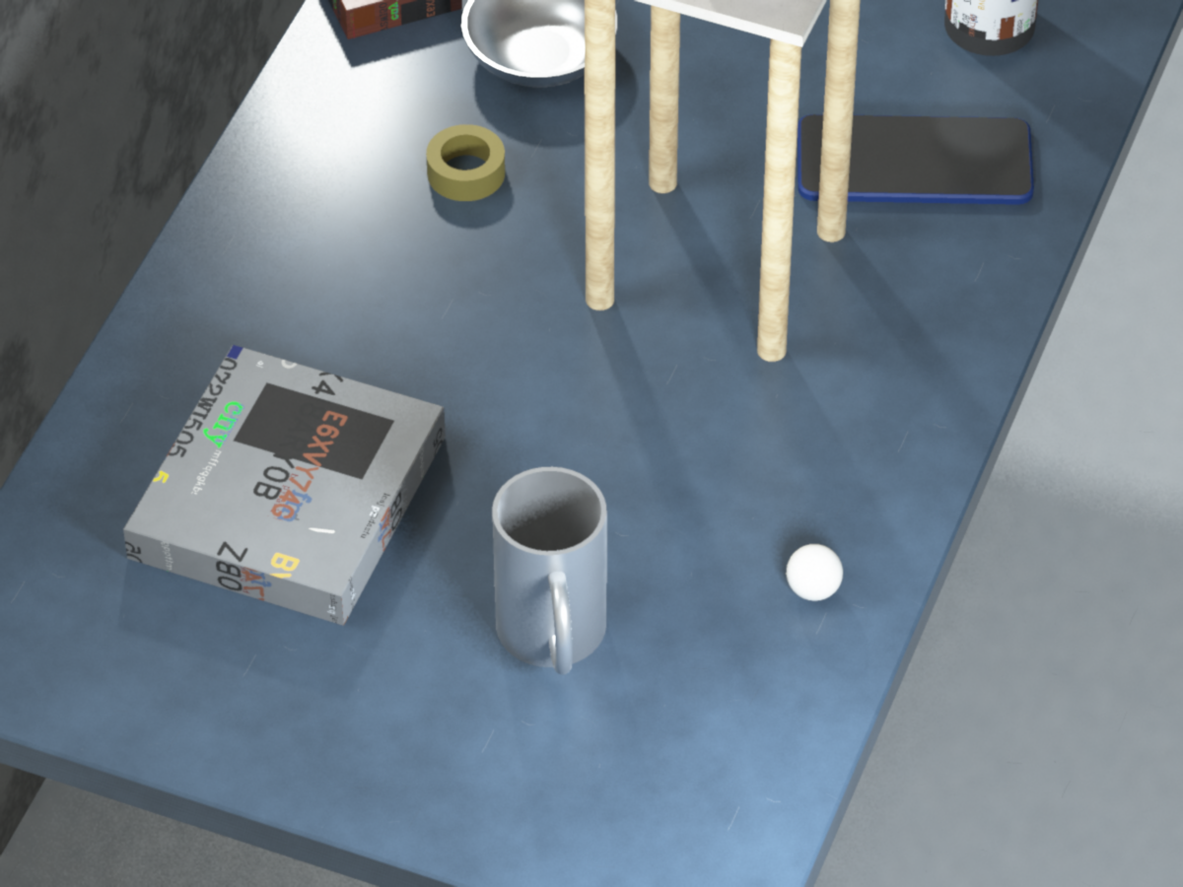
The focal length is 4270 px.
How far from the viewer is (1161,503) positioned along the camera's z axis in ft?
11.809

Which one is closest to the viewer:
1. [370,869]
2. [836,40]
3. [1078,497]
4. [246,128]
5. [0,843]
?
[370,869]

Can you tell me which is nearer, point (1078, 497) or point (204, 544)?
point (204, 544)

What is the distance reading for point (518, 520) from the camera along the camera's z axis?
2485mm

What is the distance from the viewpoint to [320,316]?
105.50 inches

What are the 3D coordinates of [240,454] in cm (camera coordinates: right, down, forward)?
(-21.1, 0.7, 256.8)

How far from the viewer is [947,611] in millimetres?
3525

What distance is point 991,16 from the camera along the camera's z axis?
2.801 metres

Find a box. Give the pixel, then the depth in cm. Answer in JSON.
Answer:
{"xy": [286, 484], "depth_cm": 255.3}

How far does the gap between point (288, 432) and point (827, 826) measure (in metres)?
0.417

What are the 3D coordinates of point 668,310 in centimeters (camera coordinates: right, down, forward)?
(4.9, -8.3, 268.2)

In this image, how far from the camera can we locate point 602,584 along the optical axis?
247.5cm

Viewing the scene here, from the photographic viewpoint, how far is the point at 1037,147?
2774 millimetres

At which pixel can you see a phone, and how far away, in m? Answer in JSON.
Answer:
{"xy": [926, 159], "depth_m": 2.756}

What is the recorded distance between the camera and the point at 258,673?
2498 mm

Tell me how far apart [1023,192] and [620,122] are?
10.55 inches

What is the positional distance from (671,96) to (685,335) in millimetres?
152

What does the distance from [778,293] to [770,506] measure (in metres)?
0.133

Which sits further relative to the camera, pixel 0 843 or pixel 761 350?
pixel 0 843
